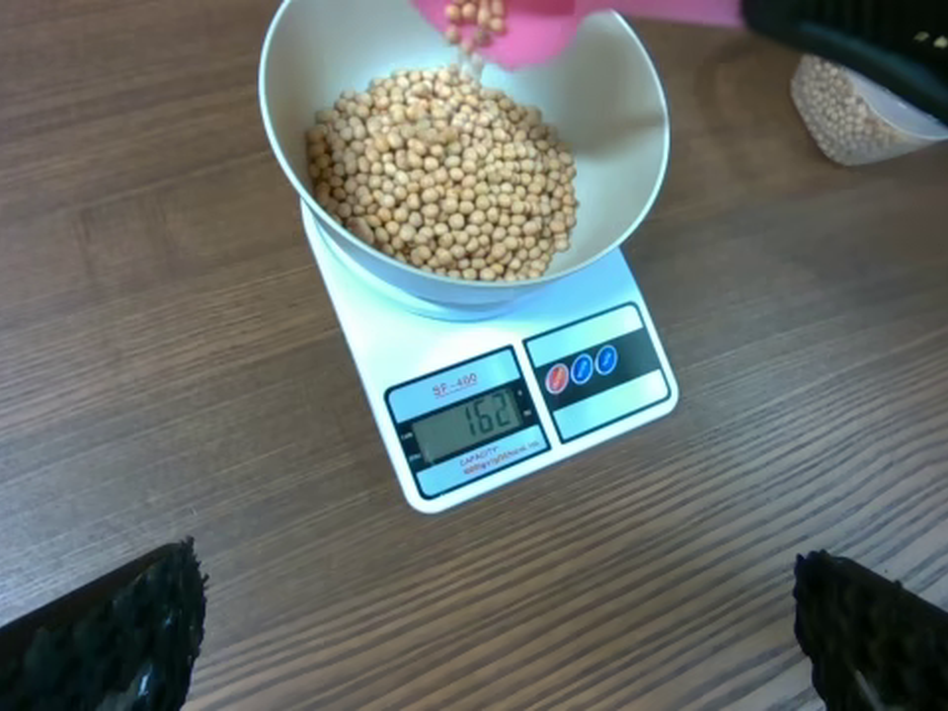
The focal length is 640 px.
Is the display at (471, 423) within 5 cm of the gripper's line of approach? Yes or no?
no
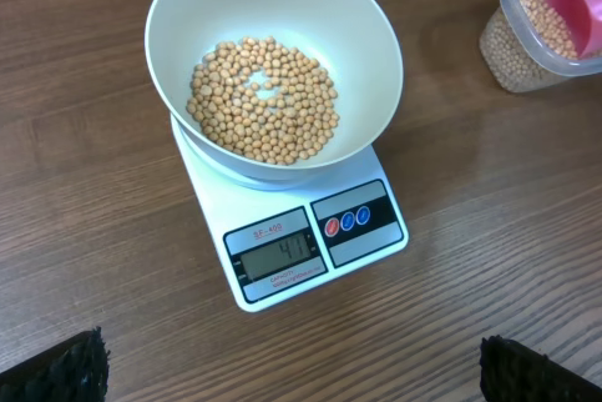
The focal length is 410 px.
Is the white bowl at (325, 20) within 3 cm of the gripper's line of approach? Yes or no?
no
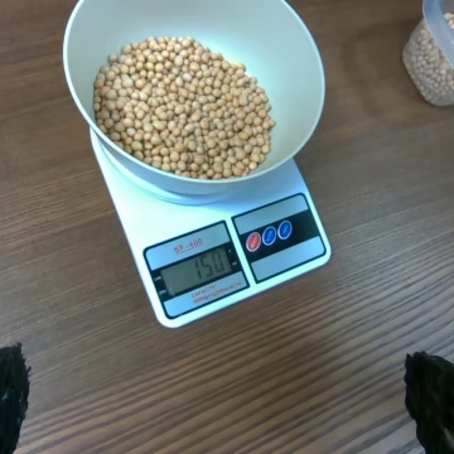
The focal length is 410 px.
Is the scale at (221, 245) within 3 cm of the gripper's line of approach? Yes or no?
no
